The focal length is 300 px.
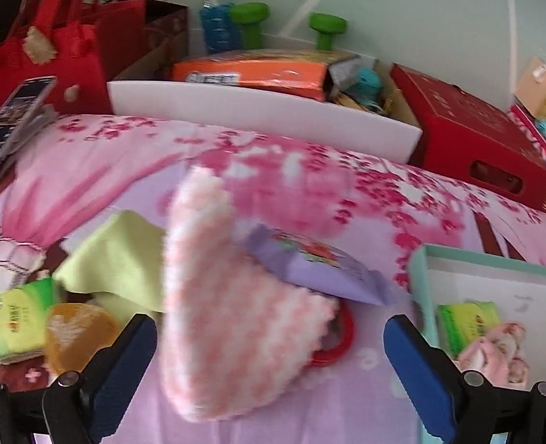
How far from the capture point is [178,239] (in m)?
0.147

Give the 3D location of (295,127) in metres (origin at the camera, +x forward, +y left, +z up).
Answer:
(0.342, -0.027, 0.113)

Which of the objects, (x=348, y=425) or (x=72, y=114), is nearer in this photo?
(x=348, y=425)

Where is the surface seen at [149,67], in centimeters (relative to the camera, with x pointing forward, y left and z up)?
(41.0, 20.2, 25.7)

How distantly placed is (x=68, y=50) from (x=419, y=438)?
565 millimetres

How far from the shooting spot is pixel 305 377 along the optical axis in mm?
164

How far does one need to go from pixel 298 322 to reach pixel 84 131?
323 mm

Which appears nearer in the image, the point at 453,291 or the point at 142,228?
the point at 142,228

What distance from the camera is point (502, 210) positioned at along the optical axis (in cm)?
31.0

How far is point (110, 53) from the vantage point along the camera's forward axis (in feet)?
0.994

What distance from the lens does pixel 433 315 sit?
0.172 metres

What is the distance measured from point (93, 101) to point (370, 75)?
471 millimetres

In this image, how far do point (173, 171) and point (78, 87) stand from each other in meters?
0.248

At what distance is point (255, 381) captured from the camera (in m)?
0.140

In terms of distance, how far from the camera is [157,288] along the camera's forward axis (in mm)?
152

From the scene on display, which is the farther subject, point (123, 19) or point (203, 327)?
point (123, 19)

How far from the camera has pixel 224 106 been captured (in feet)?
1.088
